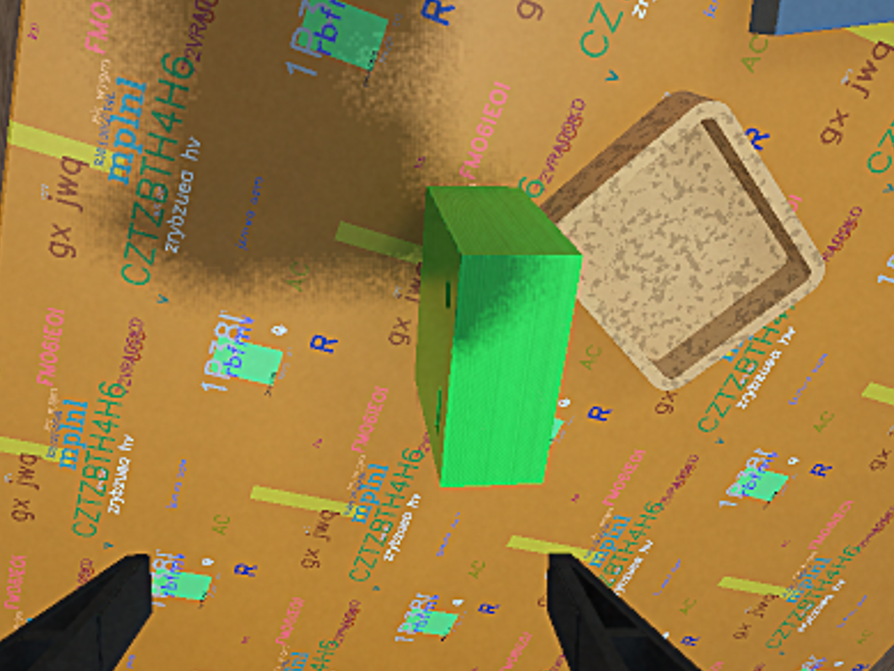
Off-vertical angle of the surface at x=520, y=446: 90°
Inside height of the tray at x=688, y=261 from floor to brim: 0.018 metres
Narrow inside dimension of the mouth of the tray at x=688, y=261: 0.082 metres
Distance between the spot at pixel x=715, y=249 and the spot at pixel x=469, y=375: 0.156 metres
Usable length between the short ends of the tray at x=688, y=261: 0.102 metres
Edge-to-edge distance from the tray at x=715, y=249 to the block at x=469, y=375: 0.005 metres
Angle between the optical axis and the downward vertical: 30°
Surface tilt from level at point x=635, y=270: 0°
